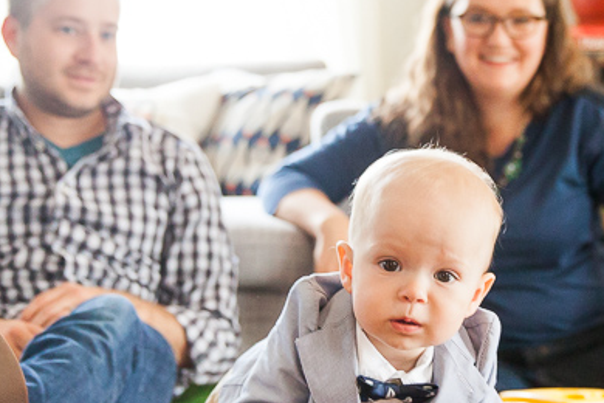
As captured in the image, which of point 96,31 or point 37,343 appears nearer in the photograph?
point 37,343

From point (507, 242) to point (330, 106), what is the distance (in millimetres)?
750

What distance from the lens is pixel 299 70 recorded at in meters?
3.35

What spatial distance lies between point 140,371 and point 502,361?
606mm

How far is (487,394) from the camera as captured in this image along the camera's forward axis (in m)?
1.19

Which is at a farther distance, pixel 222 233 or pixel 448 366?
pixel 222 233

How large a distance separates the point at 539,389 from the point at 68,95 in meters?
0.77

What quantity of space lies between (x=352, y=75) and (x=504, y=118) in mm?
977

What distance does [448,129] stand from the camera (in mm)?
2005

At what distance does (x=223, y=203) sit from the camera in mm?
2465

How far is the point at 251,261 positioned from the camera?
224 cm

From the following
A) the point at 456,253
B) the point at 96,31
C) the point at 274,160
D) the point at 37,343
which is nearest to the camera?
the point at 456,253

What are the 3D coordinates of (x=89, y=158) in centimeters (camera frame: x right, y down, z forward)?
(-30, -6, 188)

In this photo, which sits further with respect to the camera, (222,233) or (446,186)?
(222,233)

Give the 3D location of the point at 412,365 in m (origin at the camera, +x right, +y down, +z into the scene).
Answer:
(0.10, 0.15, 1.18)

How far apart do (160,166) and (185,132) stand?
1.02 m

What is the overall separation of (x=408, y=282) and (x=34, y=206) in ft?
2.92

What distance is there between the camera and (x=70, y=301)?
5.67 feet

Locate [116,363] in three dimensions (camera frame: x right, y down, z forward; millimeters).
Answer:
(-218, 193, 1563)

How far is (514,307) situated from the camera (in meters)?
1.98

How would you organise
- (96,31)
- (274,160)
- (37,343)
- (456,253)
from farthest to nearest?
(274,160)
(96,31)
(37,343)
(456,253)

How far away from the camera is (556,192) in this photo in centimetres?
201

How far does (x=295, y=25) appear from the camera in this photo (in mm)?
3649
